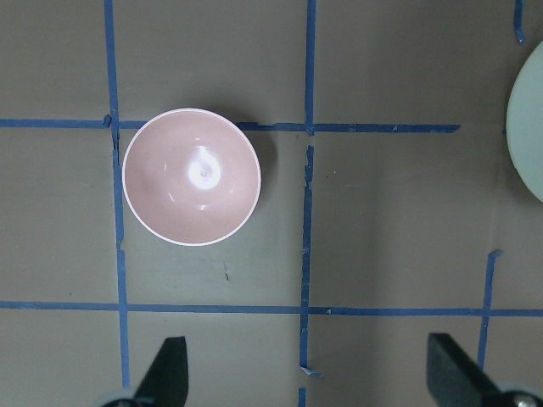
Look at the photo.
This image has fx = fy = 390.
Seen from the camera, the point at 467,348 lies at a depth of 527 mm.
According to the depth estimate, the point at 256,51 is 468 mm from the camera.
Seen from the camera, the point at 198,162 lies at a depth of 482 mm.
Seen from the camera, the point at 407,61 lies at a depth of 469 mm.
